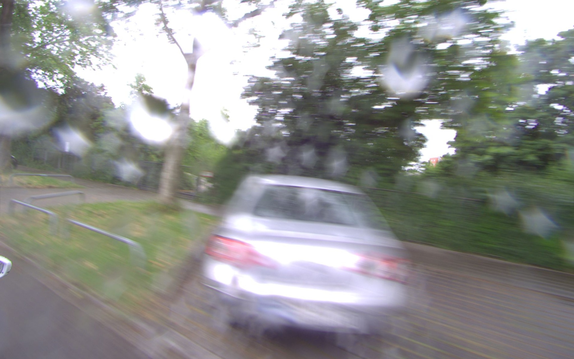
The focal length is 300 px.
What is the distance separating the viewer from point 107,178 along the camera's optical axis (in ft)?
51.8

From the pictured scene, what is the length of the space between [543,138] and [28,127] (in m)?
33.4

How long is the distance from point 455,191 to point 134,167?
542 inches

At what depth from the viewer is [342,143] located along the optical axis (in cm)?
851

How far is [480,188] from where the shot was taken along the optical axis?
727 cm

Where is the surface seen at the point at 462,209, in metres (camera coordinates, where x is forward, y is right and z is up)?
(7.28, 4.30, -0.53)

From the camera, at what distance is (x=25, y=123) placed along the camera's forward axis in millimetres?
21973

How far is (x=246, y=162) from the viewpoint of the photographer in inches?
430

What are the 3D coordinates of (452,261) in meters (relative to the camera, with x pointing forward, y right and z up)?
(6.23, 3.47, -1.50)

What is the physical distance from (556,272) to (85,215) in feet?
33.5

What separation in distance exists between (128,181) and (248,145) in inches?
289

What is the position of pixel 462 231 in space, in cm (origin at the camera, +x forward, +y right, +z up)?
(719, 424, -102)

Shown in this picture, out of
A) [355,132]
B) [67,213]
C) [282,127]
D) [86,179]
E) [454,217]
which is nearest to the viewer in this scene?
[67,213]

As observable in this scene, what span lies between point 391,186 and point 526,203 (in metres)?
2.98

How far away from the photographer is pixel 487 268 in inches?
226

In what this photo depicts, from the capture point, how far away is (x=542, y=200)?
650 cm

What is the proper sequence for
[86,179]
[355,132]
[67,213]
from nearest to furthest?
[67,213], [355,132], [86,179]

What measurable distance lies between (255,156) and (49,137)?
19.3 metres

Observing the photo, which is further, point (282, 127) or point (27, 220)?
point (282, 127)

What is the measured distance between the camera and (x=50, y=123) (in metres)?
20.0

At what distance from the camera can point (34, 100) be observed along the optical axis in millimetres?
22484

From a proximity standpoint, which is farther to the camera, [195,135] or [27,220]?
[195,135]

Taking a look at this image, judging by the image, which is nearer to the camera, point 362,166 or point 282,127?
point 362,166
